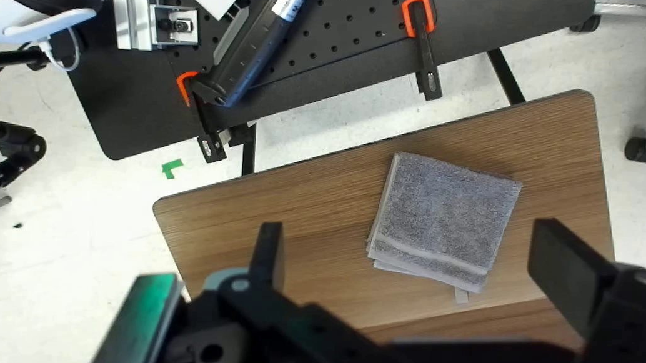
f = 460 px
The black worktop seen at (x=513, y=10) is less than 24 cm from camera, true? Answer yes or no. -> no
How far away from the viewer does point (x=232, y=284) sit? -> 11.7 cm
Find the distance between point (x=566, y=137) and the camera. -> 58.9 cm
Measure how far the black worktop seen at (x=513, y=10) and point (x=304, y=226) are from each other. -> 39.9 cm
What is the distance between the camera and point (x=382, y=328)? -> 73.7 cm
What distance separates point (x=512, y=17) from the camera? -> 49.8 cm
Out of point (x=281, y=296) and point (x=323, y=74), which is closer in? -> point (x=281, y=296)
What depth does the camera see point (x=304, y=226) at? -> 69.6 cm
